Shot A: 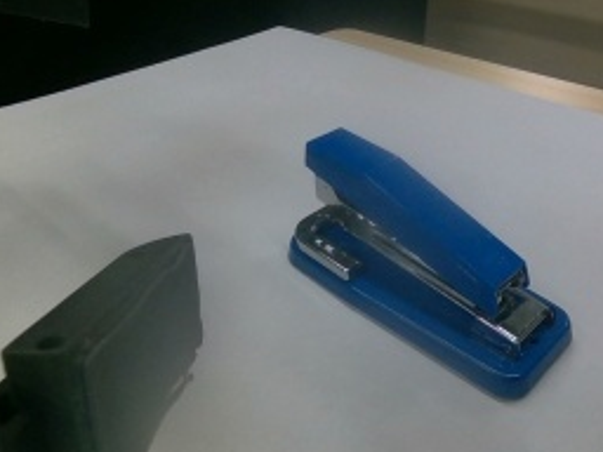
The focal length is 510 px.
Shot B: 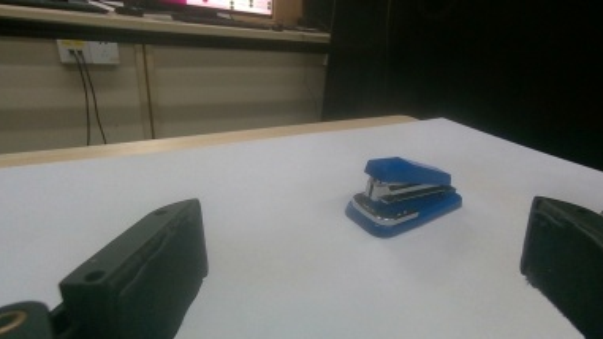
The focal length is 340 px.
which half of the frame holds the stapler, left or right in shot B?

right

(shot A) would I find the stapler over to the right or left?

right

